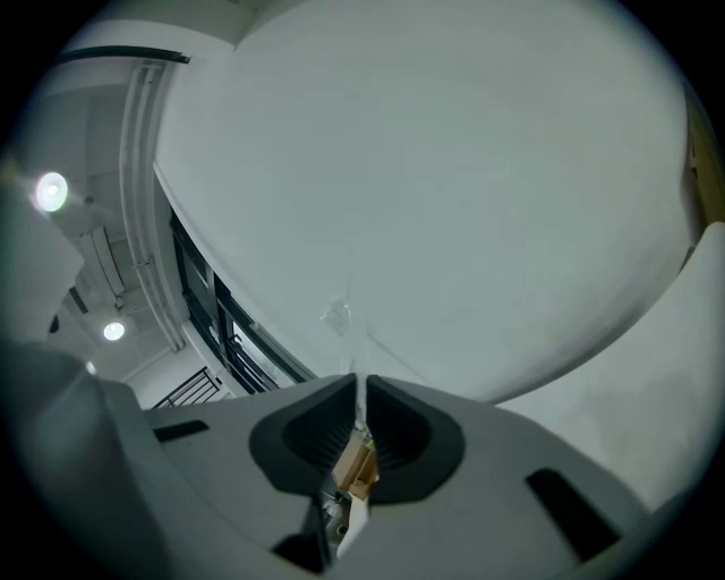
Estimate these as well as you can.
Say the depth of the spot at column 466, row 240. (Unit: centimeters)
33.4 cm
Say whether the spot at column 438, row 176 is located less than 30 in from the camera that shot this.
yes
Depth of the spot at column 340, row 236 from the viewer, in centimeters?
44.9 cm
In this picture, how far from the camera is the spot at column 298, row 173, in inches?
16.6 in
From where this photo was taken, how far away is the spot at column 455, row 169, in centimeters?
28.6 cm
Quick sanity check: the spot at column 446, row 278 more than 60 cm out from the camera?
no
